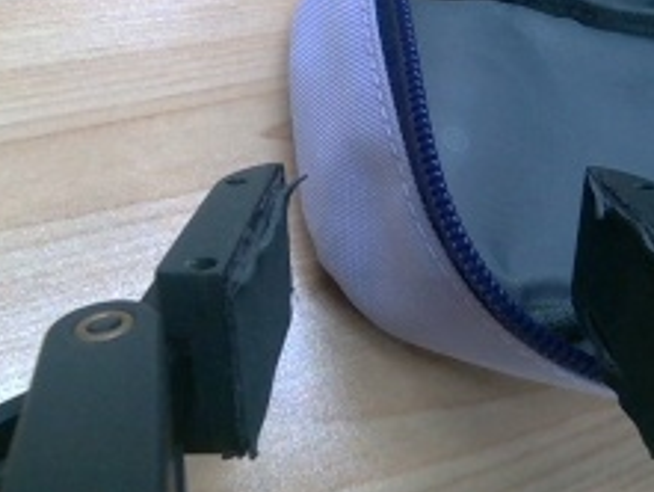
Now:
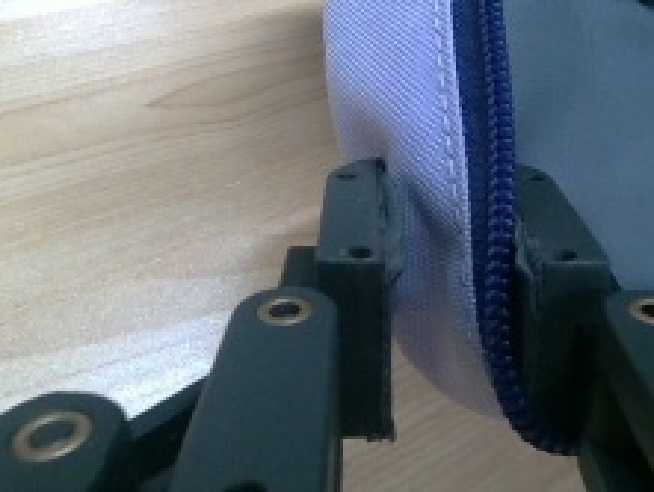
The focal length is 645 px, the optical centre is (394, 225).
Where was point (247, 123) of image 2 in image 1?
hidden
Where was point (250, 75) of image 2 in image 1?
hidden
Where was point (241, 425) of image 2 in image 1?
on the gripper
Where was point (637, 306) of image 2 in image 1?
on the gripper
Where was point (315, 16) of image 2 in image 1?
hidden
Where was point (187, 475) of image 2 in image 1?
on the gripper
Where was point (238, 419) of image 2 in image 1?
on the gripper
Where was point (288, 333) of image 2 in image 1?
on the gripper
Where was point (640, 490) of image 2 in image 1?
on the gripper
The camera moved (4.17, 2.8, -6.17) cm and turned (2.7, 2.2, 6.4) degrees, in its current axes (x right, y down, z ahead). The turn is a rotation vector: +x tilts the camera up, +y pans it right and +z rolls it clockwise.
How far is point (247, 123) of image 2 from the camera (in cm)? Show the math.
In image 1: hidden, so can't triangulate
Estimated depth ≈ 20.8 cm
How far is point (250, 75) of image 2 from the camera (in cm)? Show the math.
In image 1: hidden, so can't triangulate
Estimated depth ≈ 21.9 cm
